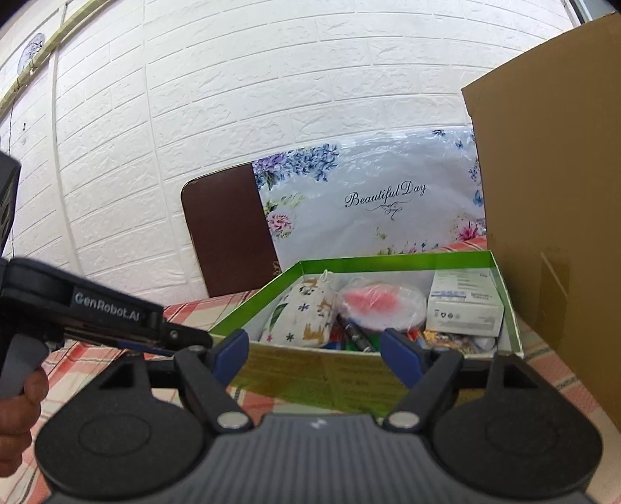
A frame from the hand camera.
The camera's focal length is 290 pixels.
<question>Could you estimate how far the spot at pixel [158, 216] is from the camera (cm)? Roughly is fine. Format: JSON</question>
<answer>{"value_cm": 54}</answer>
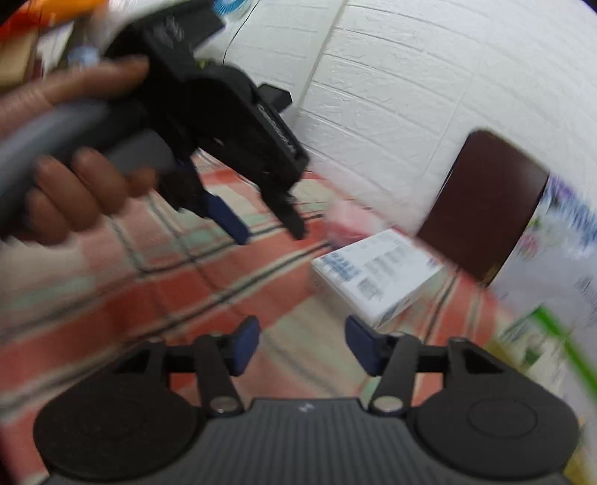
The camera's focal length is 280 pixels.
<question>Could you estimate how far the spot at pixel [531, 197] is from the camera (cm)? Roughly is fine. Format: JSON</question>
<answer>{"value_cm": 33}</answer>
